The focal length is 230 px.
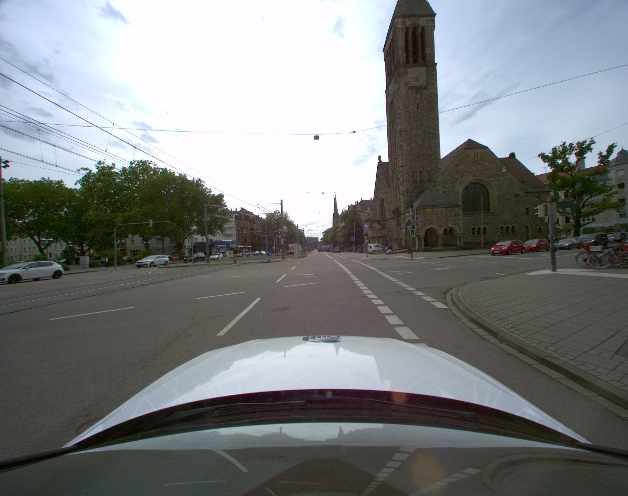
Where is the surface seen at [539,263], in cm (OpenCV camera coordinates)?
(1347, 101, 1433)

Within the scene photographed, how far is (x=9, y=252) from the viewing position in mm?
25245

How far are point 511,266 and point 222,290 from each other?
15.0m

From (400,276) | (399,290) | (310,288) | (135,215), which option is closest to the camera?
(399,290)

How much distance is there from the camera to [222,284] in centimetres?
985

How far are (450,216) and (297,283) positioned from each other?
33.9 metres

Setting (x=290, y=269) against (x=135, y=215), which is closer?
(x=290, y=269)

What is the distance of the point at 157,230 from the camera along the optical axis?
4667cm

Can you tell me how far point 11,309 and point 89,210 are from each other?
58.0 meters

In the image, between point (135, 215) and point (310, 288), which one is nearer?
point (310, 288)

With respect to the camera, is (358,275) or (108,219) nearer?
(358,275)

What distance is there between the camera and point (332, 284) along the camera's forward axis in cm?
935

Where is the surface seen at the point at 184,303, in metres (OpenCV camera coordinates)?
(-3.77, 1.58, 6.64)

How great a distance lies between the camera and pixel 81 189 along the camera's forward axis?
50205 mm

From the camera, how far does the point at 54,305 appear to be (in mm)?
6789

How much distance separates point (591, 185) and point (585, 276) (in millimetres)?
68304

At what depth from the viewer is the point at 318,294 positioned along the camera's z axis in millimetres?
7315

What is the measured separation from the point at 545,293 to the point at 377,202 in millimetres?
54351

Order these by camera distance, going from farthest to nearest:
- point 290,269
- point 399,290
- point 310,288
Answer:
point 290,269 → point 310,288 → point 399,290

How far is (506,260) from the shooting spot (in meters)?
16.7

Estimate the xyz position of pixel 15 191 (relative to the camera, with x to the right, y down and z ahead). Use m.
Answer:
(-57.84, -10.41, 44.80)

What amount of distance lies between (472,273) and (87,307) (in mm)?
14712

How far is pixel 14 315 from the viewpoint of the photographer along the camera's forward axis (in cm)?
578
